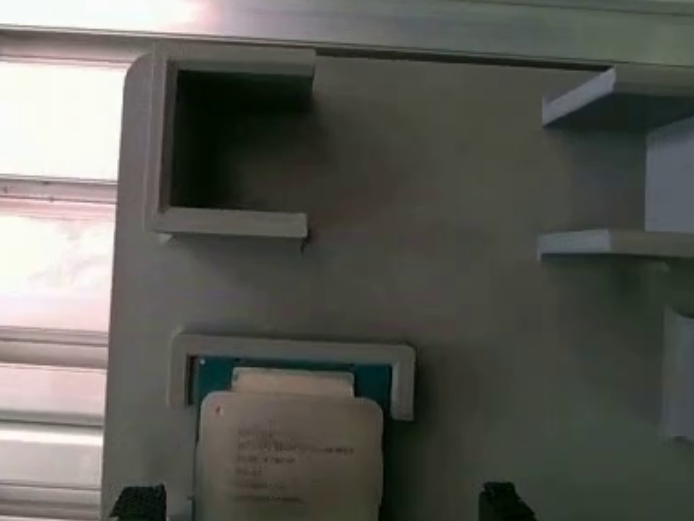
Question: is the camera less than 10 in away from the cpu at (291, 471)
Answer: Yes

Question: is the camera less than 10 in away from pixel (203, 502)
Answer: Yes

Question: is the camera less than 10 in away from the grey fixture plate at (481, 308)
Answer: Yes

